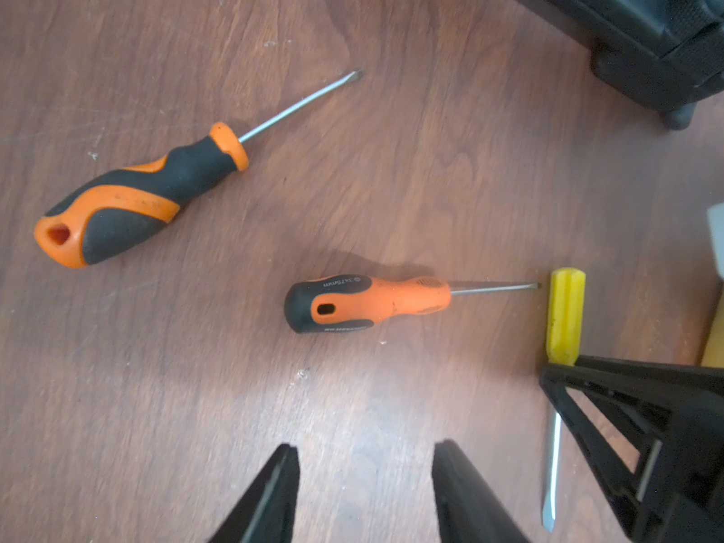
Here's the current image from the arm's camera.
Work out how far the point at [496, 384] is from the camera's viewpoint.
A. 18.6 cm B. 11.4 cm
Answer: A.
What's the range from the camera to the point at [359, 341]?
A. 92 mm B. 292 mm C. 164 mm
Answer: C.
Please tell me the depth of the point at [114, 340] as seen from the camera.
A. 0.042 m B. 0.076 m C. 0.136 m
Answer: C.
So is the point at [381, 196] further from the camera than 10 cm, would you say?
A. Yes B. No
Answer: A.
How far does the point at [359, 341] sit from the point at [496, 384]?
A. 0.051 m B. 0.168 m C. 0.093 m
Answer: C.
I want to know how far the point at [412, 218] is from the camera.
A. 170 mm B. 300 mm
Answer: A.
